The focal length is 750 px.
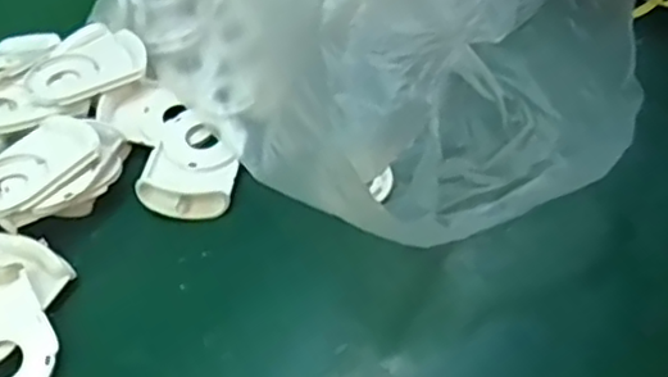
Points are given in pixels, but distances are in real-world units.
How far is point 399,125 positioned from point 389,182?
0.105m

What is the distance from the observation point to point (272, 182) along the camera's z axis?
469 mm

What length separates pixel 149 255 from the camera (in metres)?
0.463

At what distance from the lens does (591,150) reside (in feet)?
1.448

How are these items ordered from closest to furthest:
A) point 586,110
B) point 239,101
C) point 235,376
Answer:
point 235,376
point 586,110
point 239,101

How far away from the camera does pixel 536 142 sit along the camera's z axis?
1.569 feet

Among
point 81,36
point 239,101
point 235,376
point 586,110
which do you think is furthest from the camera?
point 81,36

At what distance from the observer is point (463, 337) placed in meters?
0.418

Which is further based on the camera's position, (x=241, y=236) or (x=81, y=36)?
(x=81, y=36)

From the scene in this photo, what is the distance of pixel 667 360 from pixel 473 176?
14.5 centimetres

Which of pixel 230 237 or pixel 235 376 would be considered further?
pixel 230 237

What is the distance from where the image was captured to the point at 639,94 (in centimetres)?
42.0

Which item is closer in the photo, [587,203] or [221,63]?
[587,203]

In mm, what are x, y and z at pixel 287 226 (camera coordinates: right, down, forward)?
(-28, 22, 461)

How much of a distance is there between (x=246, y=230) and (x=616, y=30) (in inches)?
9.92

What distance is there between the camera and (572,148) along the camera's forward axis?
460 millimetres

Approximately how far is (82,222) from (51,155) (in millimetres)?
47

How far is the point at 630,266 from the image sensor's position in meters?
0.439

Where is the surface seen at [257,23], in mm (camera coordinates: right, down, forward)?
(-55, -119, 531)

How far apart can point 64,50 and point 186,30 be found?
0.324ft

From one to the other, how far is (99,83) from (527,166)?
29.4 cm

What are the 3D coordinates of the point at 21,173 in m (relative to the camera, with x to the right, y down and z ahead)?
(-0.196, -0.010, 0.471)

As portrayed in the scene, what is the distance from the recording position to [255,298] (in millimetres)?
436
